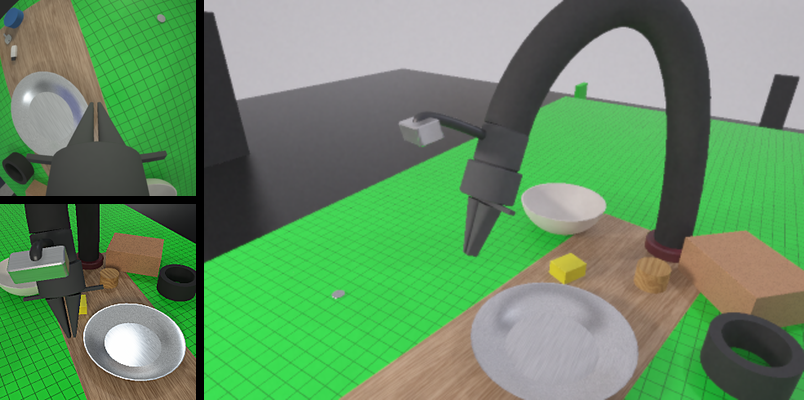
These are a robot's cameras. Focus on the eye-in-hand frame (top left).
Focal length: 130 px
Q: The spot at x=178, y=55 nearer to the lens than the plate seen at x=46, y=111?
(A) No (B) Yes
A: (B)
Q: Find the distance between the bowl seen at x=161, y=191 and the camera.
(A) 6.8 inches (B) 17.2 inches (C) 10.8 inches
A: (C)
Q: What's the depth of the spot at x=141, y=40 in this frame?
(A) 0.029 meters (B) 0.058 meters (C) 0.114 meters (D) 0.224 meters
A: (D)
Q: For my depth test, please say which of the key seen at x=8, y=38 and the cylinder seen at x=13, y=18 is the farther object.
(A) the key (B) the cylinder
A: (A)
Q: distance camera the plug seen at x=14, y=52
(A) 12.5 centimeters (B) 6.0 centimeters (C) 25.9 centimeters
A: (C)
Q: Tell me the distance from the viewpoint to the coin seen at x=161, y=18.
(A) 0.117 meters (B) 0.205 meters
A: (B)
